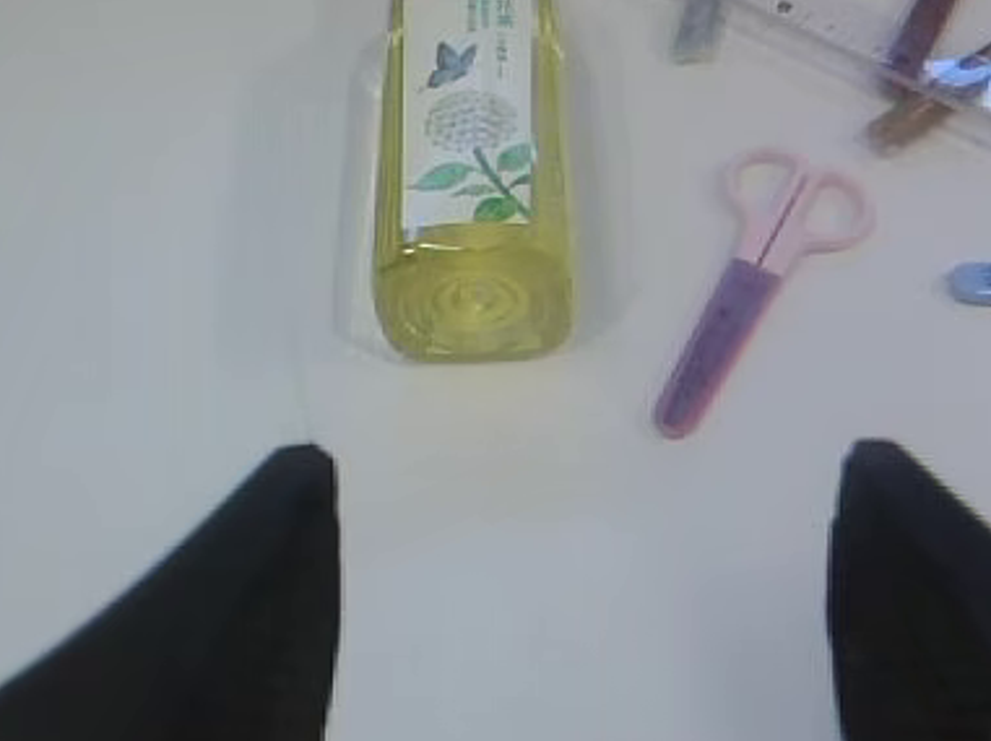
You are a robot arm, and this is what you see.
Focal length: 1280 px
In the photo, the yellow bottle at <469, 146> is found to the left of the gripper.
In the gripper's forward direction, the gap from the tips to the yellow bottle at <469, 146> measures 265 millimeters.
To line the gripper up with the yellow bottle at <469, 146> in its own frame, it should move 32 millimeters to the left and 49 millimeters down.
